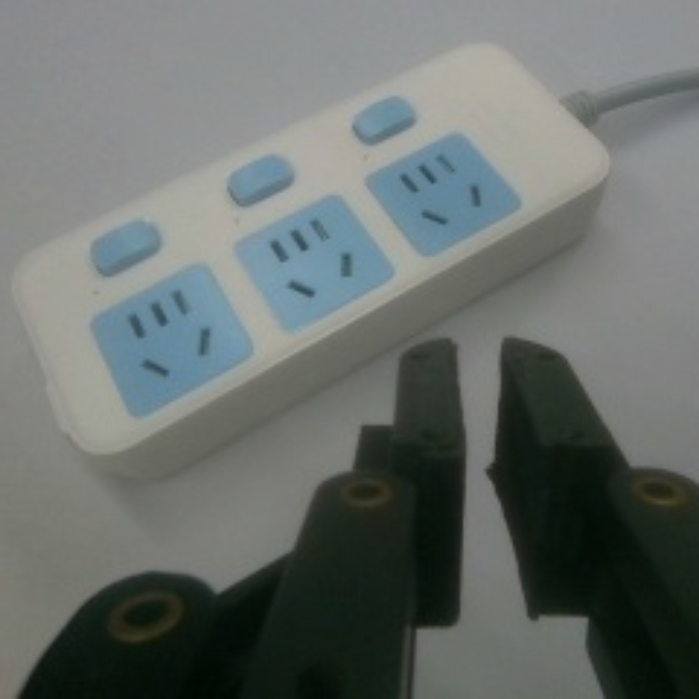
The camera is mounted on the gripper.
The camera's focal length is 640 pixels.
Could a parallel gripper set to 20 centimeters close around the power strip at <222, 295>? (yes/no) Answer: Yes.
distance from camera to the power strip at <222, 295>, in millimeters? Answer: 169 millimeters.
